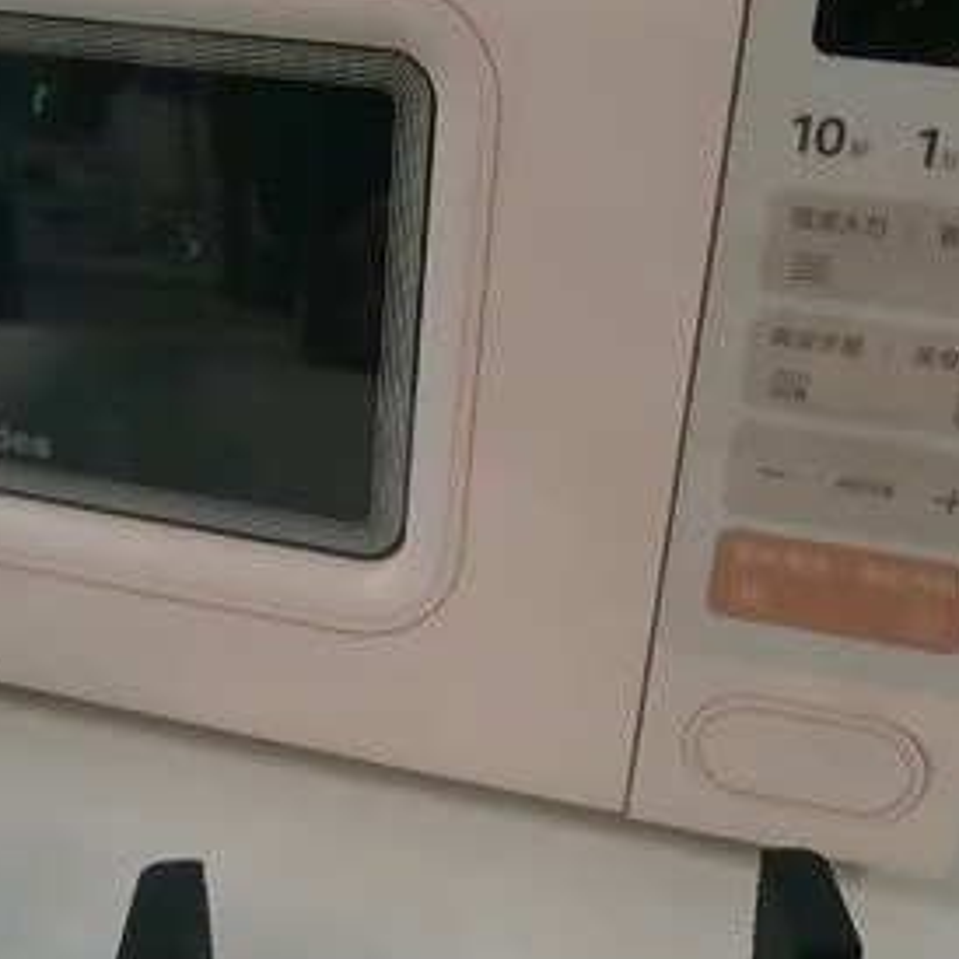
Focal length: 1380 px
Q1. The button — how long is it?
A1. 2.2 in.

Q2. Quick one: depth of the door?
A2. 13.2 in.

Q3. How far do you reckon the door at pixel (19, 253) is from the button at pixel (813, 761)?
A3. 9.0 in.

